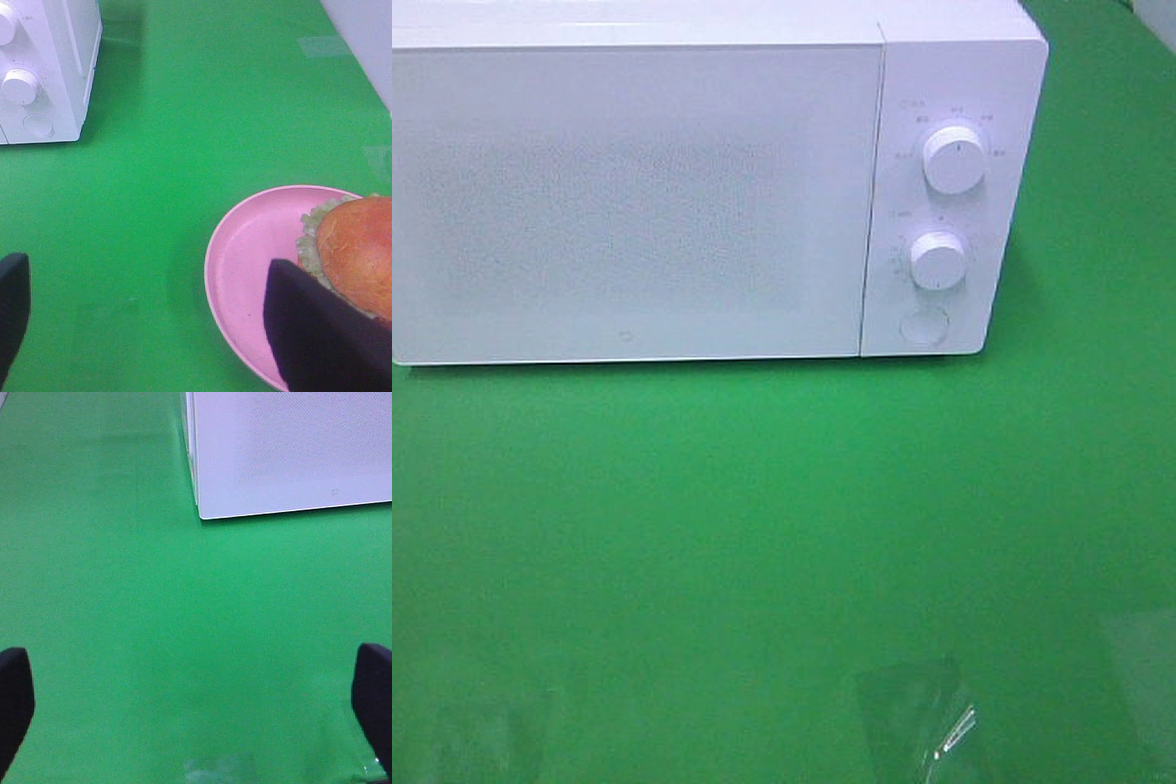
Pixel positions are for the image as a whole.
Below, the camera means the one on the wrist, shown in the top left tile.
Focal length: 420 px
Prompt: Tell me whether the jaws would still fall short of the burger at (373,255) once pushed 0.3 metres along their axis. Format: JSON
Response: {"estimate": false}

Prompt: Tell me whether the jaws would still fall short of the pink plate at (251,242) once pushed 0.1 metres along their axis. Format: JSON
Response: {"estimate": true}

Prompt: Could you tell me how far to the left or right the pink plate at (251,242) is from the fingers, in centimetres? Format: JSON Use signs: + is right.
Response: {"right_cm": 10.5}

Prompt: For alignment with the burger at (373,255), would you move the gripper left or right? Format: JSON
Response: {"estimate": "right"}

